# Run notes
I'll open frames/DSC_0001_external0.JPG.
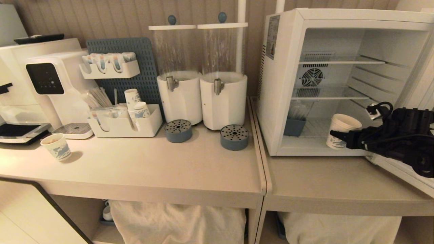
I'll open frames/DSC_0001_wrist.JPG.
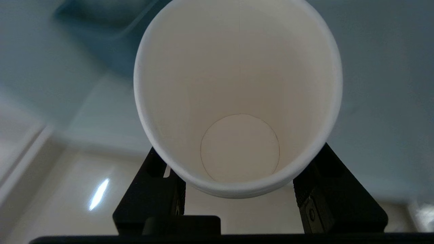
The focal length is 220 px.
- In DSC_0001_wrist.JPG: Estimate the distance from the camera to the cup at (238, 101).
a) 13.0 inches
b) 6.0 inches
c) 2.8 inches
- b) 6.0 inches
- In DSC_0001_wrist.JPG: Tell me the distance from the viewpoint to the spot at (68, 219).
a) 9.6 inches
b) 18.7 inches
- a) 9.6 inches
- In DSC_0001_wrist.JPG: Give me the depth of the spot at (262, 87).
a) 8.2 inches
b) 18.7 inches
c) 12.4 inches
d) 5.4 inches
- d) 5.4 inches
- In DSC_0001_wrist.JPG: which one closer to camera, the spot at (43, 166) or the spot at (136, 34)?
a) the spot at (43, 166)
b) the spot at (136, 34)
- b) the spot at (136, 34)
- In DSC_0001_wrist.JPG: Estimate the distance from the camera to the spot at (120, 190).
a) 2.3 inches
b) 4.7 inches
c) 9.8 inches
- c) 9.8 inches
